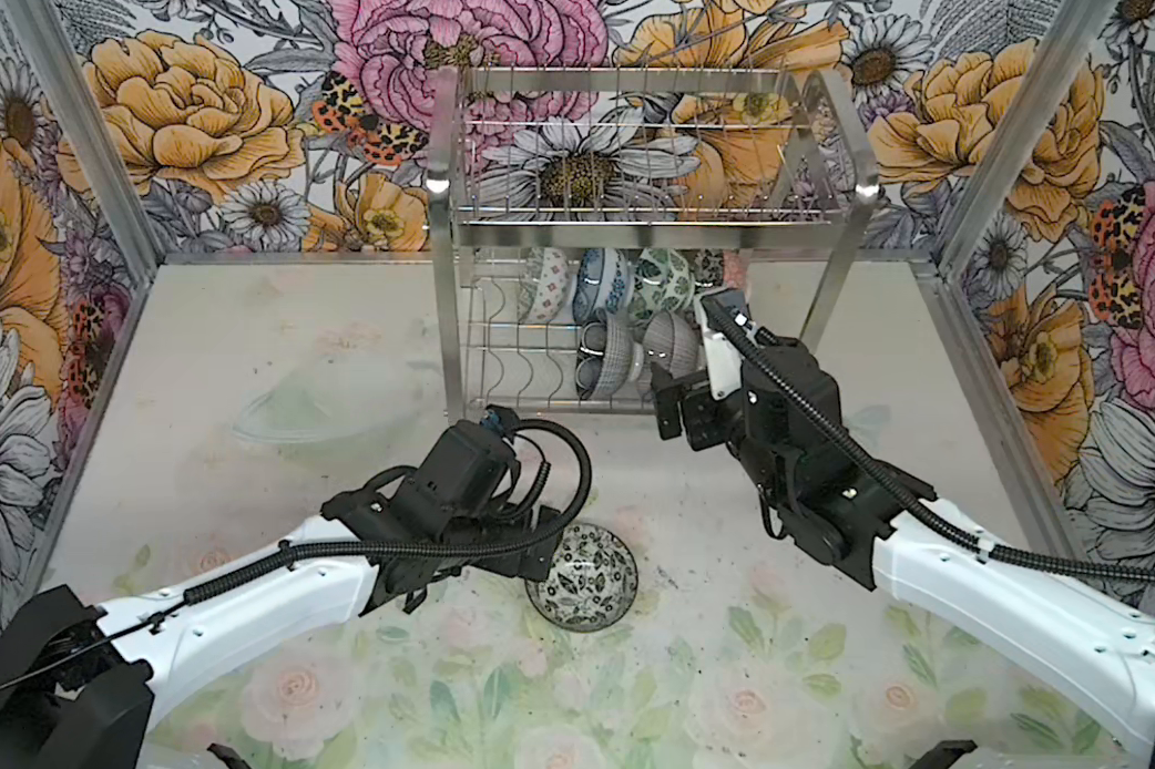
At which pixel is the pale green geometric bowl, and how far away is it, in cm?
(547, 265), 103.9 cm
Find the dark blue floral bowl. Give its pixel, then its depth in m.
(590, 336), 1.061 m
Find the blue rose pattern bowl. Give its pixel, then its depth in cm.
(590, 269), 114.0 cm
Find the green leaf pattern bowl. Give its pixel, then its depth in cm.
(667, 282), 104.5 cm
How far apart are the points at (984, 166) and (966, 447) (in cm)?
38.6
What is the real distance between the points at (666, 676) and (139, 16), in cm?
93.5
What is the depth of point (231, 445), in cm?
101.7
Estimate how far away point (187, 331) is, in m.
1.136
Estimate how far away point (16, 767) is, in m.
0.431
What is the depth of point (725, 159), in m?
1.151
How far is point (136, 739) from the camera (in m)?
0.433
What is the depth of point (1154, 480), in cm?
89.2
